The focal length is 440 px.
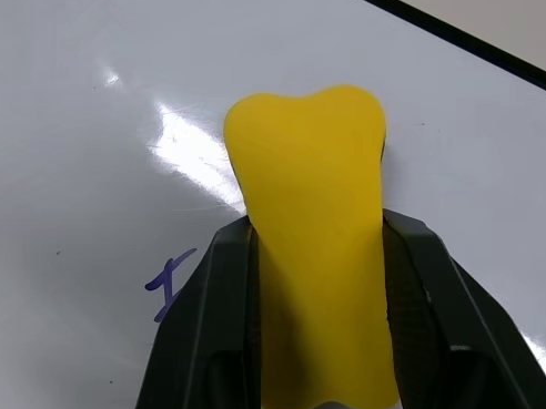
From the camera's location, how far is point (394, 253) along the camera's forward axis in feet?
0.278

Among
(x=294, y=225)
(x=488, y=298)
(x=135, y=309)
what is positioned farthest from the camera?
(x=135, y=309)

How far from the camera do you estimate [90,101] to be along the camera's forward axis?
0.419 feet

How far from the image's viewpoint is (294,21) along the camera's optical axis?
12.7cm

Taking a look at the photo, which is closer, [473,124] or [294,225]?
[294,225]

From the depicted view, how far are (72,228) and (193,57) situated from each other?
6.0cm

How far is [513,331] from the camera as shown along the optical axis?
0.065m

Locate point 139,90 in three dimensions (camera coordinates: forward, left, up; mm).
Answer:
(127, 39, 33)

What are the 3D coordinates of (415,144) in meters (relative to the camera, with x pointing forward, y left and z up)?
(0.118, -0.038, 0.016)

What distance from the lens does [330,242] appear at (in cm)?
9.1

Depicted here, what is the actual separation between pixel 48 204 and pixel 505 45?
0.138 meters

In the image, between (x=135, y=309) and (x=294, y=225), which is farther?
(x=135, y=309)

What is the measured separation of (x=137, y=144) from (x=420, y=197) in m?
0.079

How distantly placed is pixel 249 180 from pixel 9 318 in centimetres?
7.9

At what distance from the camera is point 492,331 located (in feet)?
0.211

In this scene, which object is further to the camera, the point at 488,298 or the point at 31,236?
the point at 31,236

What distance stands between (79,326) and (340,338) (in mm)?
70

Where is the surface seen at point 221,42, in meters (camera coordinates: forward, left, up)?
(0.127, 0.015, 0.048)

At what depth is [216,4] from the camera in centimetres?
13.0

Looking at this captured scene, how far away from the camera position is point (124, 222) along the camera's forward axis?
0.395 feet

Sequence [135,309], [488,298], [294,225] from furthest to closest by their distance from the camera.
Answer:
1. [135,309]
2. [294,225]
3. [488,298]

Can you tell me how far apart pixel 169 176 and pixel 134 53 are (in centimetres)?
4.0

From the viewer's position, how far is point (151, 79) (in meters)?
0.127
